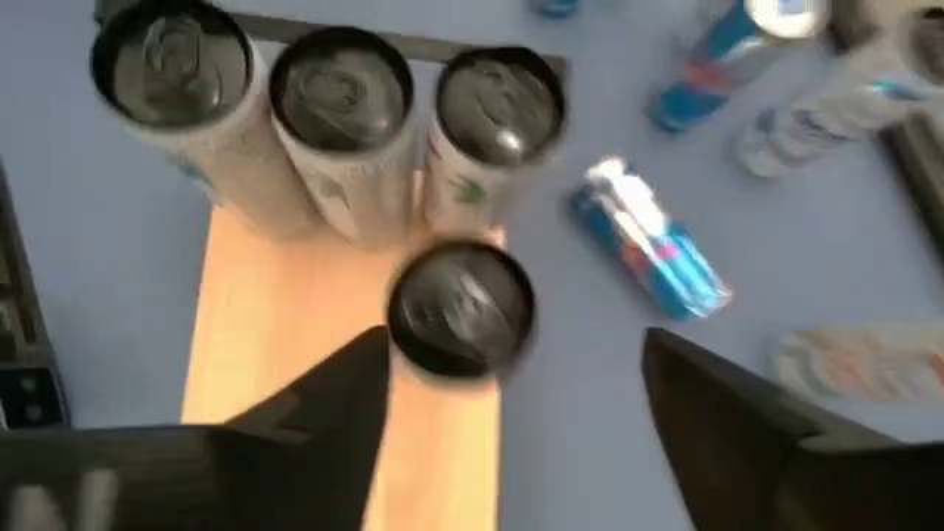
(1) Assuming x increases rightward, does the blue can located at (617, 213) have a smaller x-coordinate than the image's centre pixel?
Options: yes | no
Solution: no
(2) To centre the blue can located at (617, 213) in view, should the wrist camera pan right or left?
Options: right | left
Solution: right
